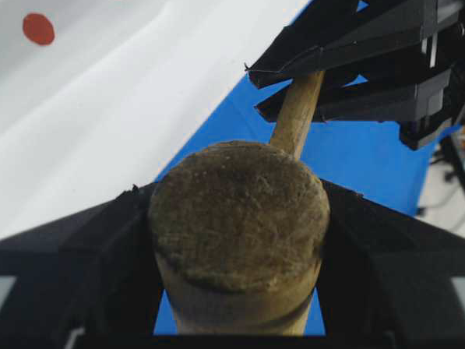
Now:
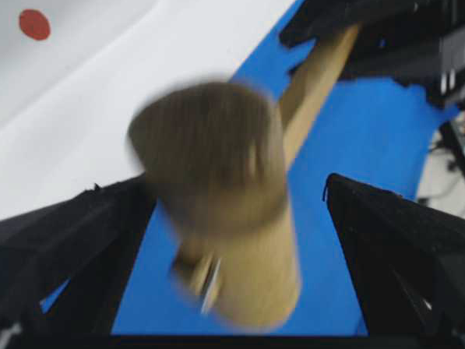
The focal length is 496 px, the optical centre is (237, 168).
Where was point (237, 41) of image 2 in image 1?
[241, 50]
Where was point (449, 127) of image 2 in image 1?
[449, 141]
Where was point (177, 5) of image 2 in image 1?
[182, 12]
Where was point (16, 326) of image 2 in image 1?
on the gripper
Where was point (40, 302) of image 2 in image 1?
on the gripper
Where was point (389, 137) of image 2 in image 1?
[390, 150]
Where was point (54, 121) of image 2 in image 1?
[55, 127]
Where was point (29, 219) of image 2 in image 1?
on the gripper
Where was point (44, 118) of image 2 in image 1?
[44, 124]
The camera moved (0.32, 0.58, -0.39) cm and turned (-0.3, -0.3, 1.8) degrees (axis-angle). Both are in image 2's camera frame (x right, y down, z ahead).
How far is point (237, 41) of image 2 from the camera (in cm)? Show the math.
Match in image 1: (241, 50)
Lens distortion: small
Without the rotation = (241, 50) rotated by (0.3, 0.3, -1.8) degrees = (240, 47)
Parallax in y = 47 − 41 = 6 px, too small to triangulate
Depth by eye ≈ 42.0 cm
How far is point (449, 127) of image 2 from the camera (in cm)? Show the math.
Match in image 1: (449, 141)
Lens distortion: small
Without the rotation = (449, 141) rotated by (0.3, 0.3, -1.8) degrees = (451, 132)
Parallax in y = 132 − 127 = 5 px, too small to triangulate
Depth by eye ≈ 69.9 cm
